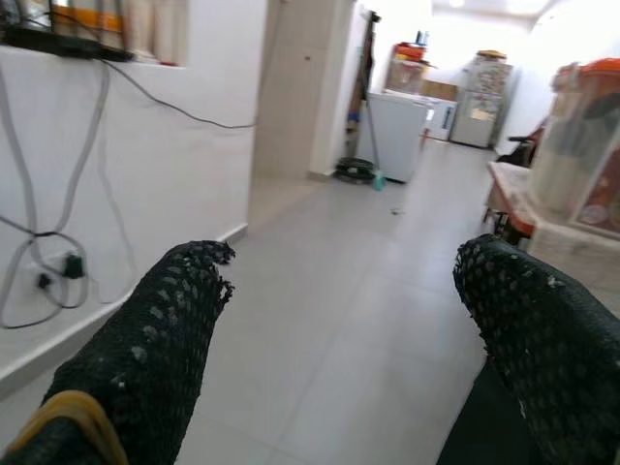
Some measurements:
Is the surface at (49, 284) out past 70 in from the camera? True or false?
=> false
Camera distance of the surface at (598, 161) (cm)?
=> approximately 60.9 cm
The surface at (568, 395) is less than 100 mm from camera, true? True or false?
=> true
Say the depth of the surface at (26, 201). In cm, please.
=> approximately 84.2 cm
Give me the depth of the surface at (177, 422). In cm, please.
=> approximately 6.9 cm
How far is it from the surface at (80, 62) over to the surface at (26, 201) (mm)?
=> approximately 329 mm
